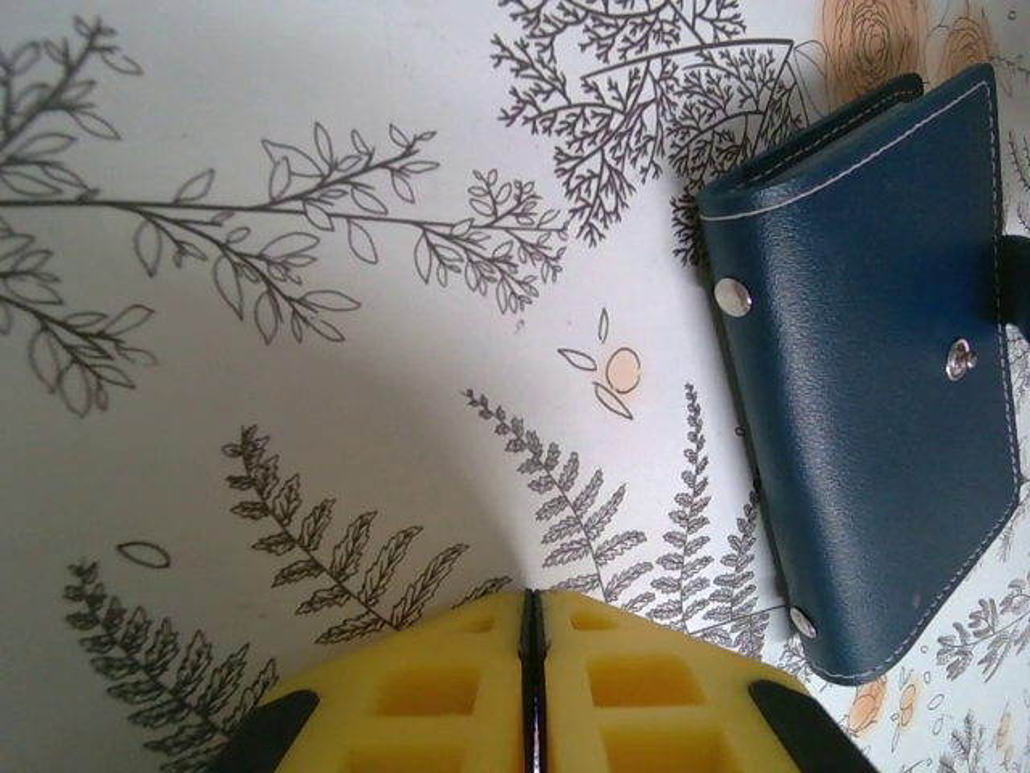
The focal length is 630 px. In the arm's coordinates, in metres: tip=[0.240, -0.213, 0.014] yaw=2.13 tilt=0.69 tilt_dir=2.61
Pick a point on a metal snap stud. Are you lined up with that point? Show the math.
Metal snap stud: pixel (731, 293)
Where the gripper would land if lowered straight down: (526, 612)
Error right in the image ≈ 0.034 m
Error up in the image ≈ 0.047 m
Image right, in the arm's axes = (cos(yaw), sin(yaw)) = (cos(2.13), sin(2.13)) = (-0.531, 0.848)
Image up, in the arm's axes = (-sin(yaw), cos(yaw)) = (-0.848, -0.531)
Move = error right * image right + error up * image up = 0.034 * (-0.531, 0.848) + 0.047 * (-0.848, -0.531) = (-0.058, 0.004) m
Goal = tip + move = (0.240, -0.213) + (-0.058, 0.004) = (0.182, -0.209) m
Length of the move = sqrt((-0.058)^2 + 0.004^2) = 0.058 m
Lined up (within 0.02 m)? 0.058 >= 0.02, so no
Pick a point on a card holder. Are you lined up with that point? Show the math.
Card holder: pixel (866, 272)
Where the gripper would land if lowered straight down: (526, 612)
Error right in the image ≈ 0.057 m
Error up in the image ≈ 0.050 m
Image right, in the arm's axes = (cos(yaw), sin(yaw)) = (cos(2.13), sin(2.13)) = (-0.531, 0.848)
Image up, in the arm's axes = (-sin(yaw), cos(yaw)) = (-0.848, -0.531)
Move = error right * image right + error up * image up = 0.057 * (-0.531, 0.848) + 0.050 * (-0.848, -0.531) = (-0.073, 0.022) m
Goal = tip + move = (0.240, -0.213) + (-0.073, 0.022) = (0.167, -0.191) m
Length of the move = sqrt((-0.073)^2 + 0.022^2) = 0.076 m
Lined up (within 0.02 m)? 0.076 >= 0.02, so no
